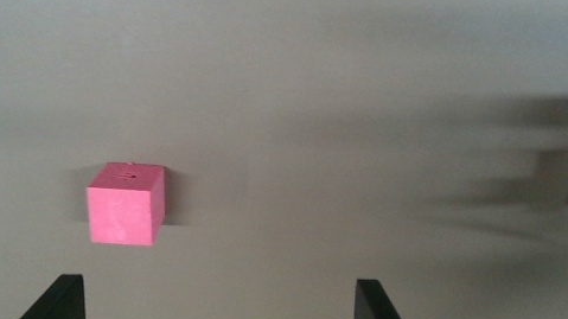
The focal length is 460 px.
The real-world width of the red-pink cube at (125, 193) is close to 7.3cm.
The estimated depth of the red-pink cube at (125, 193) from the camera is 42.4cm.
